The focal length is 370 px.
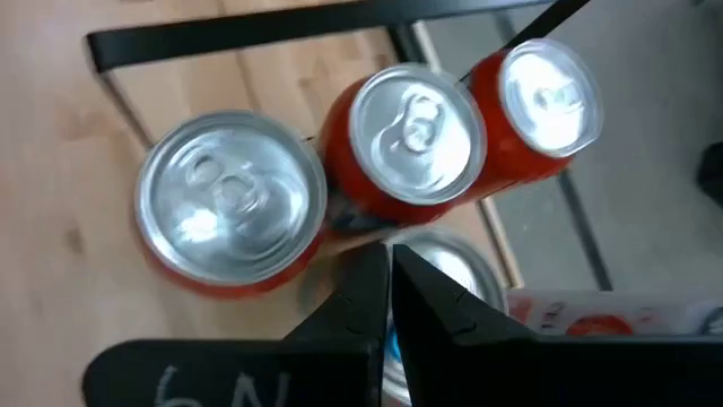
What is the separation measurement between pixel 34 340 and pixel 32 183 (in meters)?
0.098

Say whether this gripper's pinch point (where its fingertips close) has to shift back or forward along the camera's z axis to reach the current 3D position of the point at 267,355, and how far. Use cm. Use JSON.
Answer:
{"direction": "back", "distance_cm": 7.4}

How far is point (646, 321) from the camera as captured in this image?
129 millimetres

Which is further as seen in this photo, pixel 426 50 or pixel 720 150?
pixel 720 150

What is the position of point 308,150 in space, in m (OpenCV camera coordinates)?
(-0.016, -0.016, 0.120)

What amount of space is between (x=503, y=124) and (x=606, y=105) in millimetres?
1852

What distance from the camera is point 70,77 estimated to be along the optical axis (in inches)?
9.91

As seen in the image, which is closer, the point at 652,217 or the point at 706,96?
the point at 652,217

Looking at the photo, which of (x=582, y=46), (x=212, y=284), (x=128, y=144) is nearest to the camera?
(x=212, y=284)

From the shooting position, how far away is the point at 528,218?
1378 mm

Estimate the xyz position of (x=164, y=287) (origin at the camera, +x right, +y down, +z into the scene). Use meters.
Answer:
(-0.131, 0.059, 0.246)

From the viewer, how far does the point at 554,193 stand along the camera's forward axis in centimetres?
144.1

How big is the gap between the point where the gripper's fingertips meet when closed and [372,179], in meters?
0.032

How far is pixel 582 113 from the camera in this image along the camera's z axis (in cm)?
16.3

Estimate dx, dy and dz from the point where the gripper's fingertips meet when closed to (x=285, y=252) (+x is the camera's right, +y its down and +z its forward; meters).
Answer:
(-0.033, -0.002, 0.003)

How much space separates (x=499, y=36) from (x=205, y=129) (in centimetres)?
171.8

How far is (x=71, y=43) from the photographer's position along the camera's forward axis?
0.256 metres

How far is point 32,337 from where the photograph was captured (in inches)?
8.64

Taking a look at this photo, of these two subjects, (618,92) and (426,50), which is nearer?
(426,50)

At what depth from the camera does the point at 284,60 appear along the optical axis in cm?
30.3

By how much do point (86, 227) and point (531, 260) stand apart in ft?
4.571

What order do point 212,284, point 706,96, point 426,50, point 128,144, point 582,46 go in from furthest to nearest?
point 706,96
point 582,46
point 426,50
point 128,144
point 212,284

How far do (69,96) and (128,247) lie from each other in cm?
11.2

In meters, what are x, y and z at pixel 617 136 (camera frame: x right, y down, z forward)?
(1.150, -0.285, 1.614)

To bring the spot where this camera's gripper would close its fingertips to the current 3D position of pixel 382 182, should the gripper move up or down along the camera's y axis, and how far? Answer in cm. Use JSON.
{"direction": "up", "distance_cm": 2.5}

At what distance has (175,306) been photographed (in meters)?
0.246
